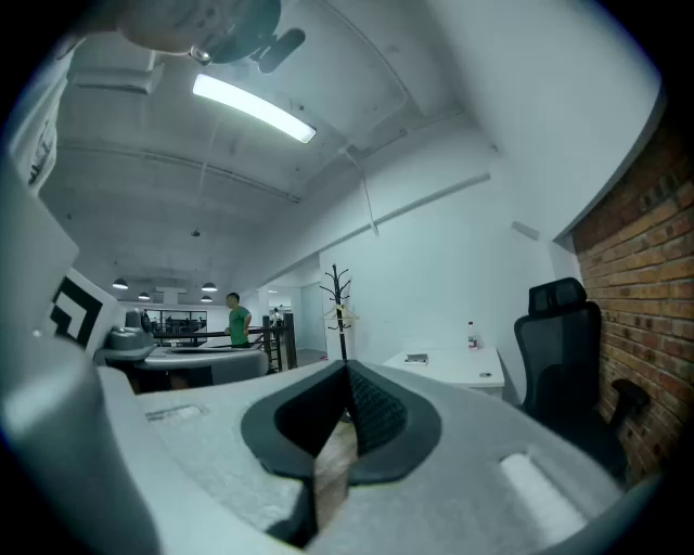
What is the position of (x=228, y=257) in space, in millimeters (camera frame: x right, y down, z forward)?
(-4364, -616, 5237)

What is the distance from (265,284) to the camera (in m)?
4.462

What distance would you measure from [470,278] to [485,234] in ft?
1.282

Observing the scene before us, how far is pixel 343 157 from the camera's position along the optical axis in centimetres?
220.2

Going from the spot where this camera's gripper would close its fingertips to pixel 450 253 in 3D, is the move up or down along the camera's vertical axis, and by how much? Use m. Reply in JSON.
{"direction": "up", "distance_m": 0.241}

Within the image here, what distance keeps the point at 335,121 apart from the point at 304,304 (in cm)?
489.5

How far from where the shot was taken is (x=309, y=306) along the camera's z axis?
511.3cm

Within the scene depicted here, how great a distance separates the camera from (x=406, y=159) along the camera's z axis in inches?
64.01

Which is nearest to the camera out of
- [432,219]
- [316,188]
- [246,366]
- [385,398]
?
[385,398]

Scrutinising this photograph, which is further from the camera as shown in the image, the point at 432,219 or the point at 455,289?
the point at 432,219

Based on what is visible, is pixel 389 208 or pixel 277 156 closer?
pixel 389 208

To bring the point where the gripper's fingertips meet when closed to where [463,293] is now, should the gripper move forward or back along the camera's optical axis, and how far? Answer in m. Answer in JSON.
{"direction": "forward", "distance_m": 1.091}

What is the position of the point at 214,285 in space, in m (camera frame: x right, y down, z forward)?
(-4.752, 0.409, 4.915)

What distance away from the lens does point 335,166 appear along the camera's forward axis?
2379 millimetres

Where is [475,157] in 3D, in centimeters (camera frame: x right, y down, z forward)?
(120.0, -109.2, 110.3)

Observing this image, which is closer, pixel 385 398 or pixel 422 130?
pixel 385 398

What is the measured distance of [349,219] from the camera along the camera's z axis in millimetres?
2160

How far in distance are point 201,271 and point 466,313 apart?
8217mm

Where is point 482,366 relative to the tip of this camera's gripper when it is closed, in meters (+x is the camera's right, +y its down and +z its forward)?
(0.809, 0.500, 0.627)

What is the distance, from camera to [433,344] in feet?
4.288

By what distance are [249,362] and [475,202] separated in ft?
5.801

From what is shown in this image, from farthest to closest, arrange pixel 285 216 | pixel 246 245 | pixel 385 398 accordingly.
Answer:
pixel 246 245 → pixel 285 216 → pixel 385 398

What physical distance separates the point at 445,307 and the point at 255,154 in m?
3.223

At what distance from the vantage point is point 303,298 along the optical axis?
536.9cm

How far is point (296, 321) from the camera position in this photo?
205.15 inches

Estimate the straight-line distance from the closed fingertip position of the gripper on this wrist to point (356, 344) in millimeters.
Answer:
1974

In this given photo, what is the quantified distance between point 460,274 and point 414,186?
1.008 meters
